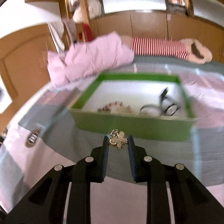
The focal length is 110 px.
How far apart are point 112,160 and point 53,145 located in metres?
0.17

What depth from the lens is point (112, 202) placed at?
13.3 centimetres

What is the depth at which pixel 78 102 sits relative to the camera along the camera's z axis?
0.886ft

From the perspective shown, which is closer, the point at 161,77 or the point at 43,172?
the point at 43,172

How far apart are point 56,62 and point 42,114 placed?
0.34 metres

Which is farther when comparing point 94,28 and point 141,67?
point 94,28

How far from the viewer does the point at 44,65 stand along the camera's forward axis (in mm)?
535

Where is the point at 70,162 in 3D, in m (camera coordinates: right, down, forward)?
(-0.096, 0.114, 0.207)

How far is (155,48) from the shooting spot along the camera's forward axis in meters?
0.74

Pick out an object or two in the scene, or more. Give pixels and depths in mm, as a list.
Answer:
- gold clover brooch (118, 141): 117 mm

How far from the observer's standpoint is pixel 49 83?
59.7 cm

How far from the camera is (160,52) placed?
29.02 inches

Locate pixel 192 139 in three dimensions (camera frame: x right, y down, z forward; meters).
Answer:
(0.187, 0.065, 0.189)

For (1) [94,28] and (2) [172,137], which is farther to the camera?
(1) [94,28]

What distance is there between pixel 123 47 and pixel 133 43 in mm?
310

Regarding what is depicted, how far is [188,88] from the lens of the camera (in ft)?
1.11

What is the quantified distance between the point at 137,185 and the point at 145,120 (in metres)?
0.12

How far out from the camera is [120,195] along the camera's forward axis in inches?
5.65
